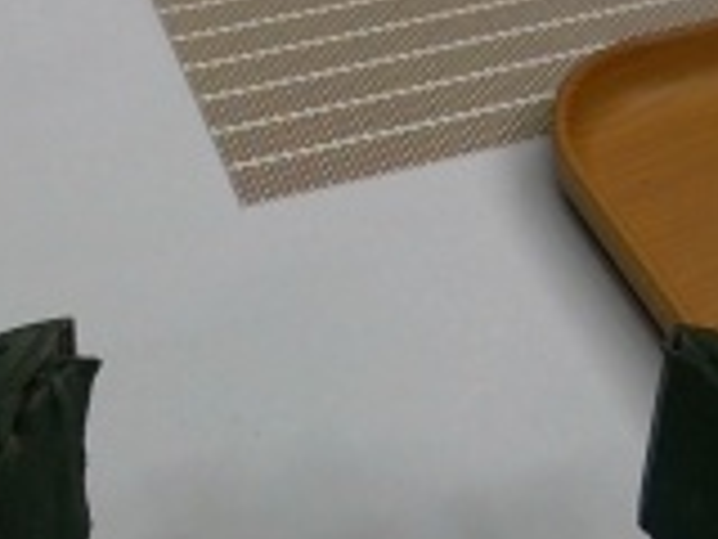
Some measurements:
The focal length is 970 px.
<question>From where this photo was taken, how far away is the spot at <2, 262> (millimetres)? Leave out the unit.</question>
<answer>193</answer>
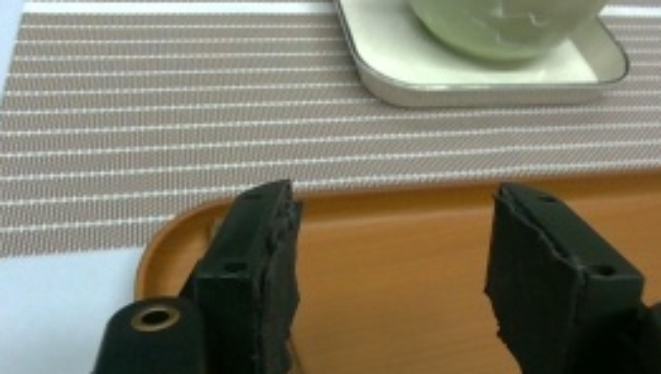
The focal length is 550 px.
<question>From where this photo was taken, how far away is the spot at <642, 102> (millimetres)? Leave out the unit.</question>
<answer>295</answer>
